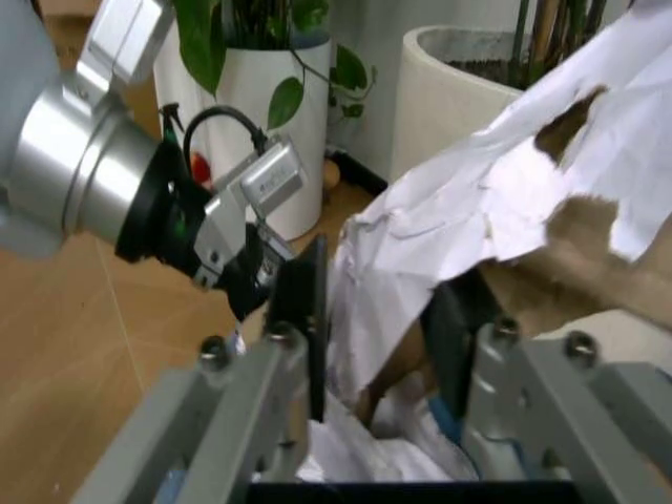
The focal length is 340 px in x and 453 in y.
> Which one is more in the foreground, pixel column 286, row 218 or pixel column 108, row 332?
pixel column 108, row 332
> Estimate how far from the lens pixel column 313, row 147 is.
97 centimetres
> the depth at pixel column 447, row 106?
35 centimetres
> At what distance from the camera does pixel column 380, row 41 appear?
109 centimetres
> What's the 3D distance pixel column 447, row 106 to pixel column 380, row 41?
84 centimetres
> farther from camera: pixel column 353, row 137 or pixel column 113, row 331?
pixel column 353, row 137
> Estimate, in the real 3D scene, the distance from pixel column 113, row 331 to pixel column 353, row 137.
91 centimetres
